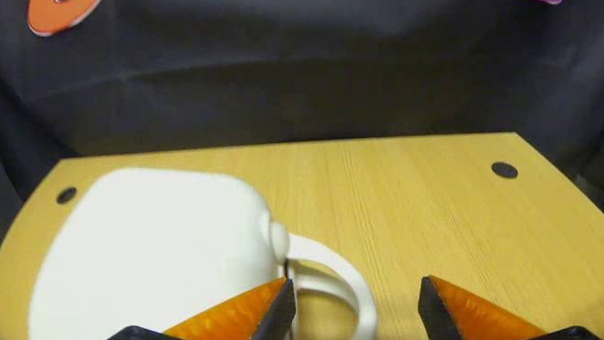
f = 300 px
depth at the spot at (377, 242) = 347 millimeters
d(the spot at (178, 45), the wooden table at pixel (477, 241)) = 580 millimeters
camera depth of the wooden table at pixel (477, 241) = 319 millimeters
